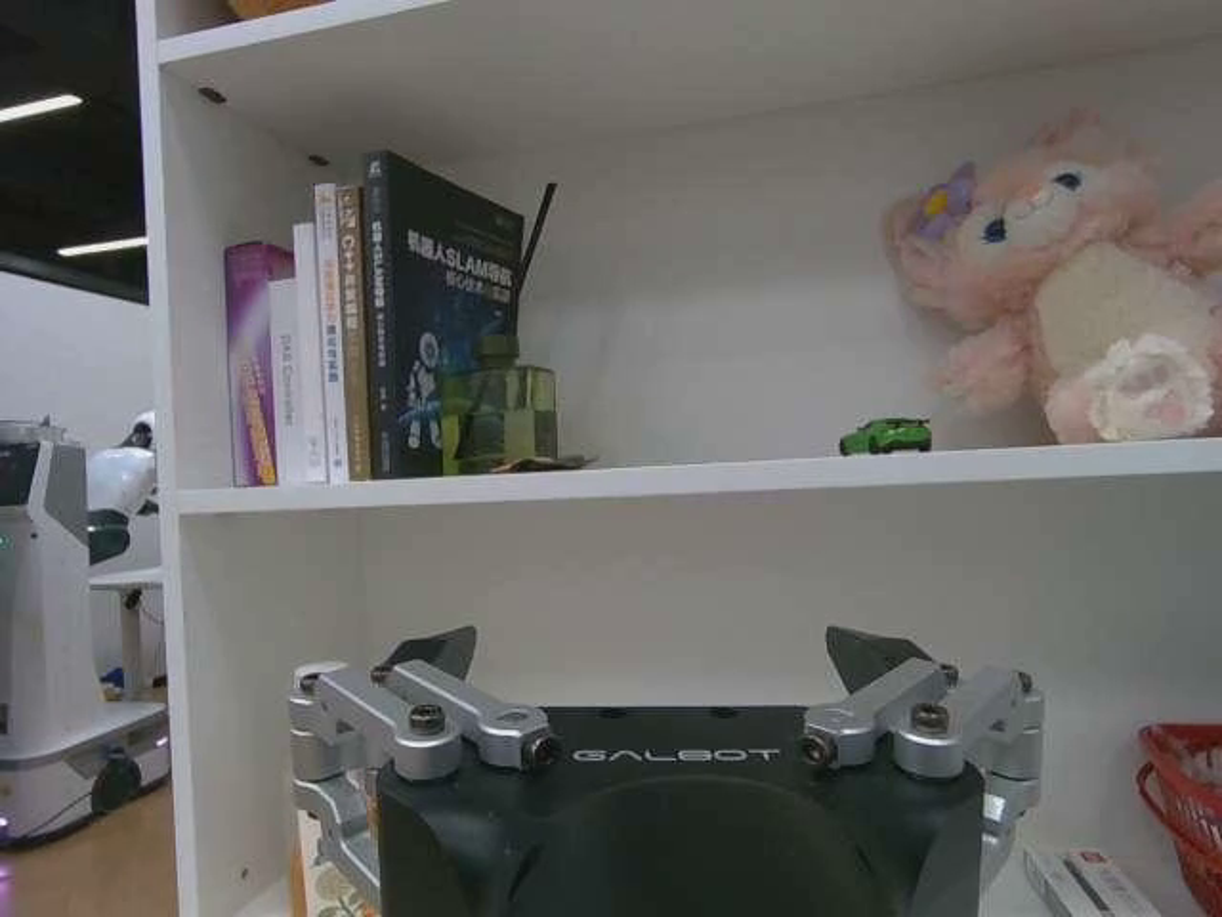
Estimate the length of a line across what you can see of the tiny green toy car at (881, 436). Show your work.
Real size: about 6.2 cm
Opposite edges: (844, 436), (930, 436)
Size in pixels = 930 - 844 = 86 px
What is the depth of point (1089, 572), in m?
0.634
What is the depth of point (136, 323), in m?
4.101
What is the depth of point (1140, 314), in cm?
51.9
